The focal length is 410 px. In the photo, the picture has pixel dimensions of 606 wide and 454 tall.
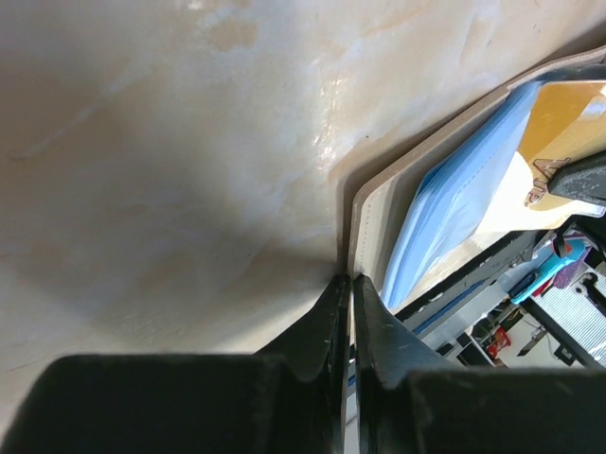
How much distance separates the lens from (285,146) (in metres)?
0.076

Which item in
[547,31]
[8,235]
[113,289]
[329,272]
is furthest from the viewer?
[329,272]

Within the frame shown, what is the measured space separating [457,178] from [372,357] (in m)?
0.066

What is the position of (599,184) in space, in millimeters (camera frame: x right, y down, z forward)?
(118, -17, 150)

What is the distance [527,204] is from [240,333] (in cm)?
12.9

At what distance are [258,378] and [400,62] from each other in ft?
0.218

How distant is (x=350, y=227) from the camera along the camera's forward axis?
116 millimetres

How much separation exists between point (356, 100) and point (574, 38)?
0.294ft

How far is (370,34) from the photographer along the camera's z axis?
6.8cm

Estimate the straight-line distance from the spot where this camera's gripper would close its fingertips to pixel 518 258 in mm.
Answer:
360

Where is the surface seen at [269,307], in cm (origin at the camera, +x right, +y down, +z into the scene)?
(-1.0, 2.5, 12.8)

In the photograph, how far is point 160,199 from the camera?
68 mm

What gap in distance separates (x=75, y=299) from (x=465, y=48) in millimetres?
92

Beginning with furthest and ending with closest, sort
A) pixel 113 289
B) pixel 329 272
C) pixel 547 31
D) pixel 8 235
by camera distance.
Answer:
pixel 329 272
pixel 547 31
pixel 113 289
pixel 8 235

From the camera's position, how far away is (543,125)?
0.129 meters

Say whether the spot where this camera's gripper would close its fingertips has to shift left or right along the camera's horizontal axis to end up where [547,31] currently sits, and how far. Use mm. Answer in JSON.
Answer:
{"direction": "right", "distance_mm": 50}

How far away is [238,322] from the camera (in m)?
0.122

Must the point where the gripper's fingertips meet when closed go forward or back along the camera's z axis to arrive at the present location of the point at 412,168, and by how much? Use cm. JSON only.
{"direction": "back", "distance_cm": 4.2}

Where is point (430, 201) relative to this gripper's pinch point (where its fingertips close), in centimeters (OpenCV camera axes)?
(2.0, -2.7, -3.4)

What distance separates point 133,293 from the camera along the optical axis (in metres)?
0.082

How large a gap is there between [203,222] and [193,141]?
20mm

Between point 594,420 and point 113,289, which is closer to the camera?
point 594,420

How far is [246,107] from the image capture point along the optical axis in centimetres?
6.4

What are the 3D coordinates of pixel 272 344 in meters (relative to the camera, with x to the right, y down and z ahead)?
(-0.006, 0.022, 0.079)

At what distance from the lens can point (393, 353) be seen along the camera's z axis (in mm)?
73

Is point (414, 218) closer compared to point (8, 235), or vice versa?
point (8, 235)
